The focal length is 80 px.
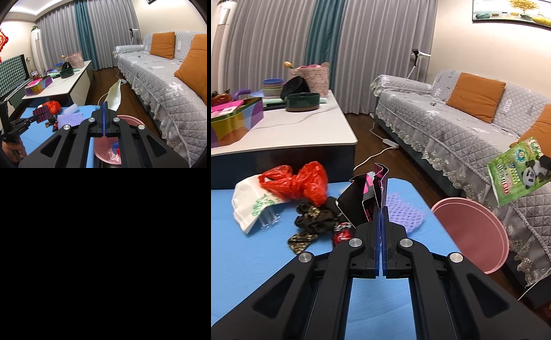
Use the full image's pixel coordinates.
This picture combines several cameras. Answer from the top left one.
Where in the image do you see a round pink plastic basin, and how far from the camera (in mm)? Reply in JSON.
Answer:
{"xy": [131, 119], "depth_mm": 349}

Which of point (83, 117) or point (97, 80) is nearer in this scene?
point (83, 117)

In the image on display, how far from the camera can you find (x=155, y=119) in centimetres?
46.1

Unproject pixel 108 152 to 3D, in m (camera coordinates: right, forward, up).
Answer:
(0.029, 0.333, -0.394)

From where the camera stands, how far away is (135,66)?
70.8cm

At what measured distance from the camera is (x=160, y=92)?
0.357 meters

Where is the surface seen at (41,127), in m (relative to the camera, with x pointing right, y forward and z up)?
(-0.349, 0.298, -0.242)

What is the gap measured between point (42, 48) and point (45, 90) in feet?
6.587

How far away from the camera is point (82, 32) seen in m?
1.764

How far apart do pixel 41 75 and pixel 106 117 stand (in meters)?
2.309

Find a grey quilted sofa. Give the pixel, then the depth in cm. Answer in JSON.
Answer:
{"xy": [162, 77], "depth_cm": 36.3}

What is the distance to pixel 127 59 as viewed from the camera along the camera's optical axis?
98.2cm

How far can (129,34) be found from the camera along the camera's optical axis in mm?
1831

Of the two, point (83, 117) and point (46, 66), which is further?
point (46, 66)

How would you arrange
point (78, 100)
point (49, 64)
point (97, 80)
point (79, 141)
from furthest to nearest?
point (49, 64)
point (97, 80)
point (78, 100)
point (79, 141)

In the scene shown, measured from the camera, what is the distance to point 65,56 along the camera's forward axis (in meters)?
2.037

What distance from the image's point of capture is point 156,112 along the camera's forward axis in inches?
15.58

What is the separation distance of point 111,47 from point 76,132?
2.207 metres

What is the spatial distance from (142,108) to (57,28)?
2.740 metres
